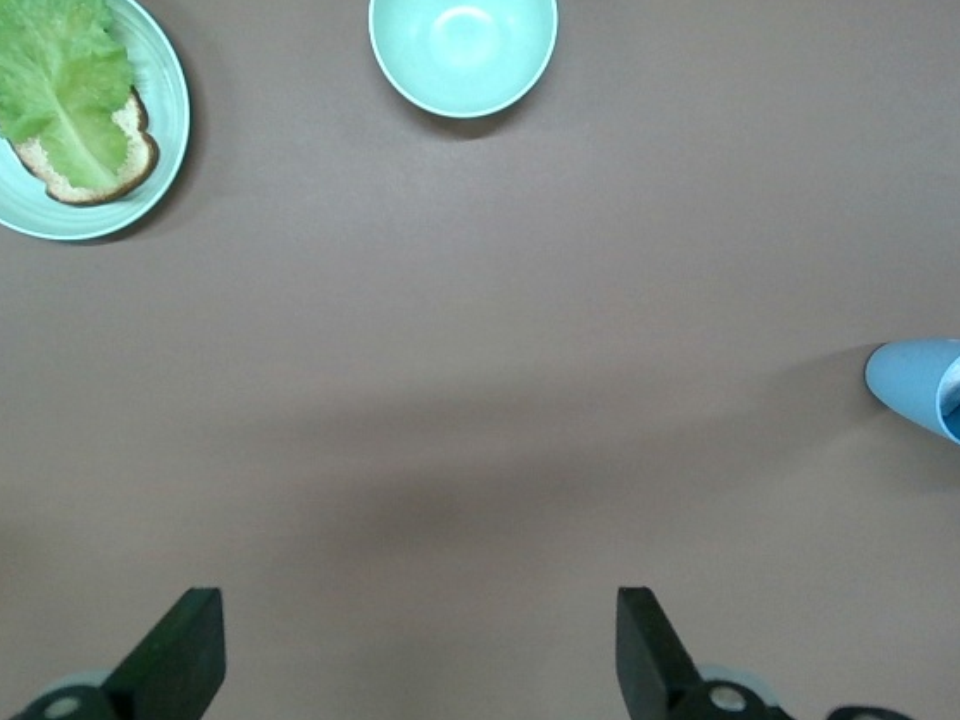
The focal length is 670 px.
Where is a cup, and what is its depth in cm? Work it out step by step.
Location: (924, 378)
Endpoints: (915, 422), (951, 338)
Size in the image = √((951 − 915)² + (422 − 338)²) = 91 px
Physical size ≈ 6.9 cm
Distance = focal length × physical size / size in the image = 670 × 6.9 / 91 = 50.8 cm
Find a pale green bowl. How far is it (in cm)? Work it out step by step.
Location: (464, 7)
Endpoints: (369, 24), (557, 24)
Size in the image = 557 − 369 = 188 px
Physical size ≈ 13.6 cm
Distance = focal length × physical size / size in the image = 670 × 13.6 / 188 = 48.5 cm
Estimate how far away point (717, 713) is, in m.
0.100
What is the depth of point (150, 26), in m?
0.494
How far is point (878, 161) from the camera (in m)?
0.553
